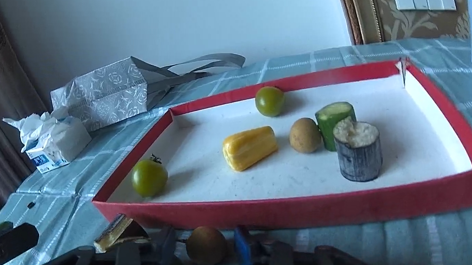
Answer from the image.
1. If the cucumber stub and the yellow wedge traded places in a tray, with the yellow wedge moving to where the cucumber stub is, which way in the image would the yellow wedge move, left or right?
right
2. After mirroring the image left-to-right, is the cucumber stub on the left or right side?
left
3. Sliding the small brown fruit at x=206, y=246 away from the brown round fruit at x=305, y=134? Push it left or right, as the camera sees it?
left
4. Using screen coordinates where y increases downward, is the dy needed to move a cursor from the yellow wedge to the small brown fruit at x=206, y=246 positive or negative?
positive
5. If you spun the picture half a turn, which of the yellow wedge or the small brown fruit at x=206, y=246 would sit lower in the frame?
the yellow wedge
